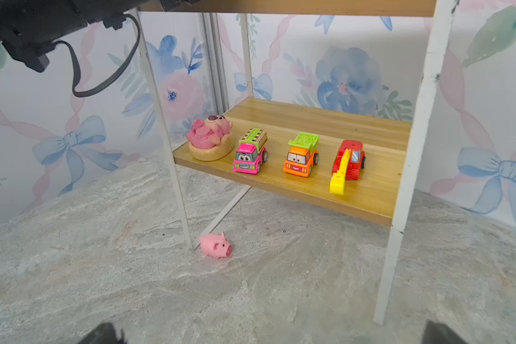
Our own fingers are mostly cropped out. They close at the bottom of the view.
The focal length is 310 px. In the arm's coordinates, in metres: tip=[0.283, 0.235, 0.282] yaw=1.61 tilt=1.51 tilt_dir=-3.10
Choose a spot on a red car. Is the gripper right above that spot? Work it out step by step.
Red car: at (353, 163)
Going straight down, the gripper lands: below the image
Error right in the image ≈ 0.086 m
Error up in the image ≈ 0.229 m
Image right, in the arm's axes = (cos(yaw), sin(yaw)) = (cos(1.61), sin(1.61)) = (-0.039, 0.999)
Image up, in the arm's axes = (-sin(yaw), cos(yaw)) = (-0.999, -0.039)
Move = error right × image right + error up × image up = 0.086 × (-0.039, 0.999) + 0.229 × (-0.999, -0.039) = (-0.232, 0.077) m
Goal = tip + move = (0.283, 0.235) + (-0.232, 0.077) = (0.051, 0.312) m
Length of the move = √((-0.232)² + 0.077²) = 0.244 m
Lined up (within 0.02 m)? 0.244 ≥ 0.02, so no
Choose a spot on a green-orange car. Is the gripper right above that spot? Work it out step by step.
Green-orange car: at (303, 155)
Going straight down, the gripper lands: below the image
Error right in the image ≈ 0.034 m
Error up in the image ≈ 0.239 m
Image right, in the arm's axes = (cos(yaw), sin(yaw)) = (cos(1.61), sin(1.61)) = (-0.039, 0.999)
Image up, in the arm's axes = (-sin(yaw), cos(yaw)) = (-0.999, -0.039)
Move = error right × image right + error up × image up = 0.034 × (-0.039, 0.999) + 0.239 × (-0.999, -0.039) = (-0.240, 0.025) m
Goal = tip + move = (0.283, 0.235) + (-0.240, 0.025) = (0.043, 0.260) m
Length of the move = √((-0.240)² + 0.025²) = 0.241 m
Lined up (within 0.02 m)? 0.241 ≥ 0.02, so no
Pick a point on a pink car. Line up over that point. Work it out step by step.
Pink car: at (249, 157)
Going straight down, the gripper lands: below the image
Error right in the image ≈ -0.025 m
Error up in the image ≈ 0.250 m
Image right, in the arm's axes = (cos(yaw), sin(yaw)) = (cos(1.61), sin(1.61)) = (-0.039, 0.999)
Image up, in the arm's axes = (-sin(yaw), cos(yaw)) = (-0.999, -0.039)
Move = error right × image right + error up × image up = -0.025 × (-0.039, 0.999) + 0.250 × (-0.999, -0.039) = (-0.249, -0.035) m
Goal = tip + move = (0.283, 0.235) + (-0.249, -0.035) = (0.034, 0.200) m
Length of the move = √((-0.249)² + (-0.035)²) = 0.251 m
Lined up before the move (within 0.02 m)? 0.251 ≥ 0.02, so no
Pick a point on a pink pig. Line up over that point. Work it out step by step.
Pink pig: at (217, 244)
Going straight down, the gripper lands: below the image
Error right in the image ≈ -0.088 m
Error up in the image ≈ 0.291 m
Image right, in the arm's axes = (cos(yaw), sin(yaw)) = (cos(1.61), sin(1.61)) = (-0.039, 0.999)
Image up, in the arm's axes = (-sin(yaw), cos(yaw)) = (-0.999, -0.039)
Move = error right × image right + error up × image up = -0.088 × (-0.039, 0.999) + 0.291 × (-0.999, -0.039) = (-0.287, -0.099) m
Goal = tip + move = (0.283, 0.235) + (-0.287, -0.099) = (-0.004, 0.136) m
Length of the move = √((-0.287)² + (-0.099)²) = 0.304 m
Lined up before the move (within 0.02 m)? 0.304 ≥ 0.02, so no
